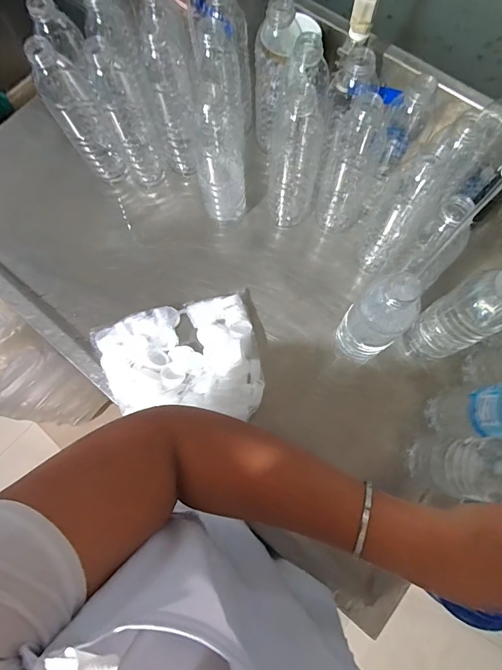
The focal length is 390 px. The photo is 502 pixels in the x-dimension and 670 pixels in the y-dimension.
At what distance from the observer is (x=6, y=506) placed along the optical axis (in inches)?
7.96

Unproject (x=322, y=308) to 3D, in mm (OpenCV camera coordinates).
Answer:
(103, -39, 556)

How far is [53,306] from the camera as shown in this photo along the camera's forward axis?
556 millimetres

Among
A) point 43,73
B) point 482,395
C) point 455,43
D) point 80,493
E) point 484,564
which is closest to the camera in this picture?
point 80,493

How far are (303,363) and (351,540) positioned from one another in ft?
0.938

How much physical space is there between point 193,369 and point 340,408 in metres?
0.206

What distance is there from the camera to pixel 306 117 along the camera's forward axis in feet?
1.504

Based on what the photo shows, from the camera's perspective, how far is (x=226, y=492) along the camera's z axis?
0.919 ft

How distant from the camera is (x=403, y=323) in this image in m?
0.381

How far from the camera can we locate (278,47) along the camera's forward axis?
18.60 inches

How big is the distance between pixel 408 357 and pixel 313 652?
0.378 meters

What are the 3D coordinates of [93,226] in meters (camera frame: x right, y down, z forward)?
(-0.244, -0.167, 0.595)

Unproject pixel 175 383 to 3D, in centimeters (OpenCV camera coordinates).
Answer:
(-9.8, 6.2, 49.6)

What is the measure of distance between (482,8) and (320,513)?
67.3cm

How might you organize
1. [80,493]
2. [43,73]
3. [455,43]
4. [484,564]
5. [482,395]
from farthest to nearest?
1. [455,43]
2. [43,73]
3. [482,395]
4. [484,564]
5. [80,493]

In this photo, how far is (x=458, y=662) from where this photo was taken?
1.170m

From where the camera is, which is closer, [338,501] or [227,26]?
[338,501]

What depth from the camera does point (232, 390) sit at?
1.599ft

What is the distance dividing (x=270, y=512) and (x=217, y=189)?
41.4 cm

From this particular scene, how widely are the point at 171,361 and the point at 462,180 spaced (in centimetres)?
44.8

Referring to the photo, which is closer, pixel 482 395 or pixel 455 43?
pixel 482 395

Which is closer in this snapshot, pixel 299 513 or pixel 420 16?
pixel 299 513

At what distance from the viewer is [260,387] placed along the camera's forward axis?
496 millimetres
